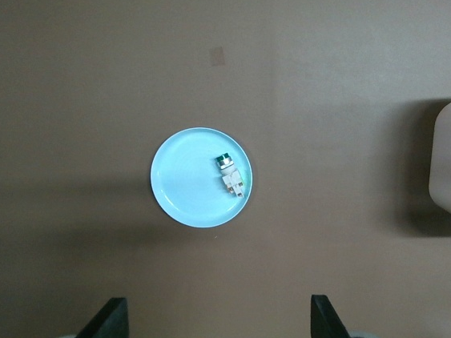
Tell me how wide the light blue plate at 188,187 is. I'd estimate 18.5 cm.
